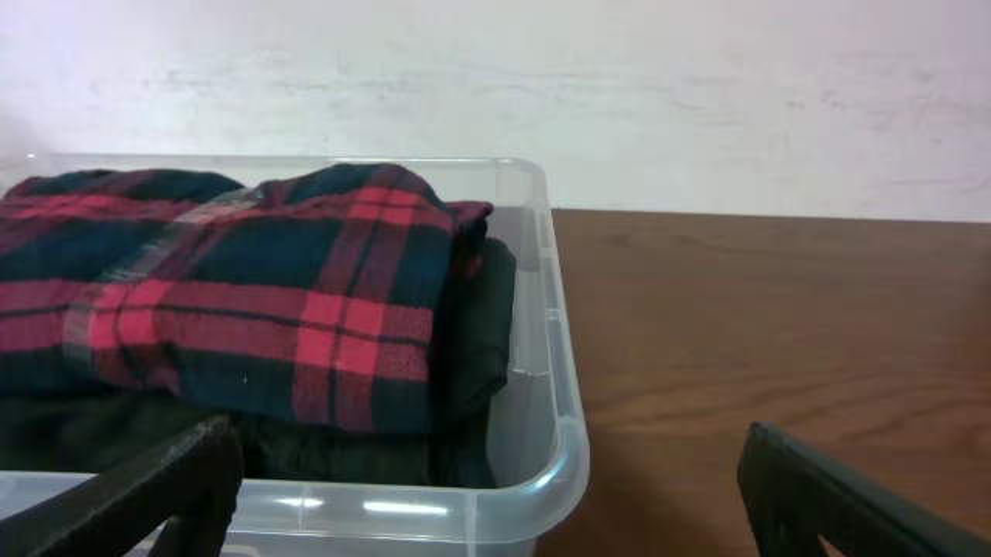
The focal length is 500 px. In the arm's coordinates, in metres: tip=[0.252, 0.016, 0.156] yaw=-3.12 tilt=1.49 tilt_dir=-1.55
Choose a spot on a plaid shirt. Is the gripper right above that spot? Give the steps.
Plaid shirt: at (234, 294)
Going straight down, the gripper lands: below the picture
Gap right in the picture: about -0.096 m
Gap up in the picture: about 0.091 m
Picture right, in the arm's axes = (cos(yaw), sin(yaw)) = (cos(-3.12), sin(-3.12)) = (-1.000, -0.022)
Picture up, in the arm's axes = (-sin(yaw), cos(yaw)) = (0.022, -1.000)
Move = gap right * picture right + gap up * picture up = -0.096 * (-1.000, -0.022) + 0.091 * (0.022, -1.000) = (0.098, -0.089) m
Target = tip + move = (0.252, 0.016) + (0.098, -0.089) = (0.350, -0.073) m
Length of the move = sqrt(0.098^2 + (-0.089)^2) = 0.132 m
Lined up (within 0.02 m)? 0.132 >= 0.02, so no
